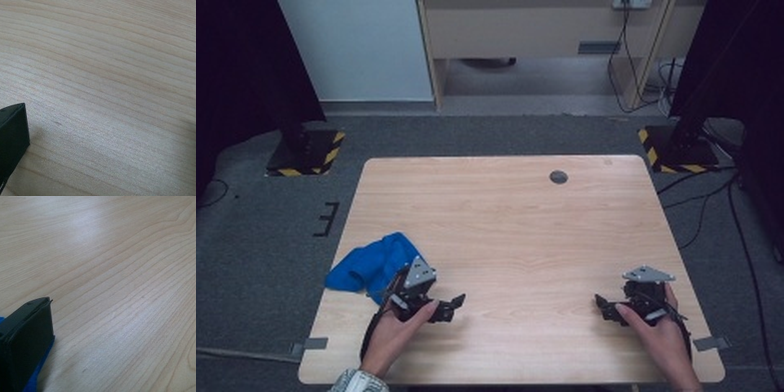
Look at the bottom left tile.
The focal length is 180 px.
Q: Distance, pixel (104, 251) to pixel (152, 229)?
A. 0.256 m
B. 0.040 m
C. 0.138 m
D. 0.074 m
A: D. 0.074 m
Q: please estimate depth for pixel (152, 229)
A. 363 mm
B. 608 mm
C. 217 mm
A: C. 217 mm
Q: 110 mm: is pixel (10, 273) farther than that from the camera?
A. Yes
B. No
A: A. Yes
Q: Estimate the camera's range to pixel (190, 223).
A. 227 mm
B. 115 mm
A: A. 227 mm
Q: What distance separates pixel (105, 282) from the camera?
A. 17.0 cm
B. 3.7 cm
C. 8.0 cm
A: A. 17.0 cm
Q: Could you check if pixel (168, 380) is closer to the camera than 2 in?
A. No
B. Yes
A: A. No
